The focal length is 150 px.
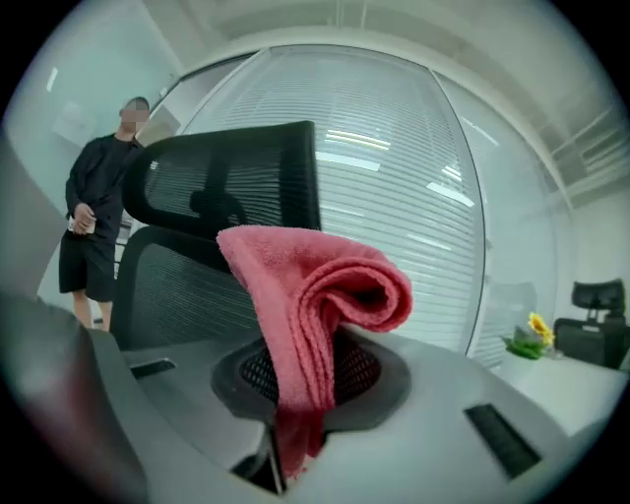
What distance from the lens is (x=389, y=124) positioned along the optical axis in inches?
14.58

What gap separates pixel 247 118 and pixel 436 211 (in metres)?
0.673

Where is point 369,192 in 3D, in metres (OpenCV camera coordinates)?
(0.131, -0.136, 0.336)

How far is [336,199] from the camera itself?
337 millimetres

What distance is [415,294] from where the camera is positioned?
290 mm

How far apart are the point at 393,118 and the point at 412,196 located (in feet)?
1.035

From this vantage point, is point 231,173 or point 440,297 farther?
point 440,297

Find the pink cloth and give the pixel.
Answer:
(310, 315)

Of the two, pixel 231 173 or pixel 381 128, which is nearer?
pixel 231 173

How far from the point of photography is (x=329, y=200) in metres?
0.337

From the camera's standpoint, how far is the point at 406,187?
33.3cm

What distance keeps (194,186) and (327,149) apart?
1.093ft

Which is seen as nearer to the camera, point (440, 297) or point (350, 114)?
point (440, 297)

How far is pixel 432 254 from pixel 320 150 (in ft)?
1.294

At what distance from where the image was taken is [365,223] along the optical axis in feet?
1.062

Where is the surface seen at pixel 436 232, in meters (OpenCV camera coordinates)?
(0.303, -0.040, 0.312)

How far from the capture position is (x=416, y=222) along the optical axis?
0.318m

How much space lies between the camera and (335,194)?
0.339 meters
